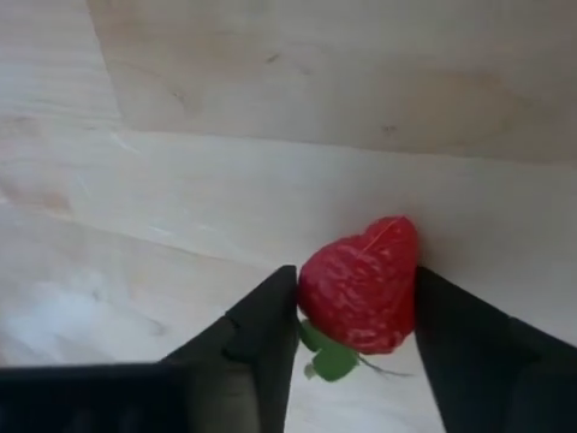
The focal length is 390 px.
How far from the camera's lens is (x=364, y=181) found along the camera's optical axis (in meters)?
0.100

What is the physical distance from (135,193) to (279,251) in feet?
0.206

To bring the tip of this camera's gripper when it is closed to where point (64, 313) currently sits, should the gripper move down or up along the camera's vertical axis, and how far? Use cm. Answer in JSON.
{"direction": "down", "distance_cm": 3.7}

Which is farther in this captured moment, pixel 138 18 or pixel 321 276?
pixel 138 18

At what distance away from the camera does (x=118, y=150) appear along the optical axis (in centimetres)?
14.5

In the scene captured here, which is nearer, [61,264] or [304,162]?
[304,162]

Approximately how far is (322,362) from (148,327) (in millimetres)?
127

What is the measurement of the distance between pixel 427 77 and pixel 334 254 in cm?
4.5

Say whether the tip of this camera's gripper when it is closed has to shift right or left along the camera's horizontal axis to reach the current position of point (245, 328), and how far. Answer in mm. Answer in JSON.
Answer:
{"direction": "left", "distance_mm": 28}

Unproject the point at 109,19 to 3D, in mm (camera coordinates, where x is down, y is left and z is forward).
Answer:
(-58, 52, 119)

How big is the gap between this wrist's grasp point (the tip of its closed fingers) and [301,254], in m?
0.024

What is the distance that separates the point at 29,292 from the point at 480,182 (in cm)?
26.6

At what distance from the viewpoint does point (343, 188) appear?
10.5 cm

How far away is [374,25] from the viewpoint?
82 millimetres

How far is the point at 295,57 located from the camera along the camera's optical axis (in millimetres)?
95

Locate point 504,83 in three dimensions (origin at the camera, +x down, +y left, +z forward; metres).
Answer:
(-0.027, -0.043, 0.074)

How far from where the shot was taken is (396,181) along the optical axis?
0.095 meters

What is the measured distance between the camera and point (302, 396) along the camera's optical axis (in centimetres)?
15.9

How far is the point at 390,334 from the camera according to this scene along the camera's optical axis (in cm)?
8.8

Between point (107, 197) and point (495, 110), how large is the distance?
143 millimetres

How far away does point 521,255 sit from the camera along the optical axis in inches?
3.44

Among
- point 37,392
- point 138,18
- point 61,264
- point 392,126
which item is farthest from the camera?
point 61,264

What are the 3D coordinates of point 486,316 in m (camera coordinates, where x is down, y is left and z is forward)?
(0.019, -0.038, 0.071)

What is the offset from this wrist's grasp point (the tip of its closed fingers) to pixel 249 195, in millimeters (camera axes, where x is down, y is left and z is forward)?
(-27, 32, 15)

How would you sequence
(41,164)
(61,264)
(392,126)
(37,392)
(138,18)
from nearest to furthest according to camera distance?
(37,392) < (392,126) < (138,18) < (41,164) < (61,264)

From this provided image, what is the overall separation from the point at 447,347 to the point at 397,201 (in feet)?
0.121

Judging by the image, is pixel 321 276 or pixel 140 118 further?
pixel 140 118
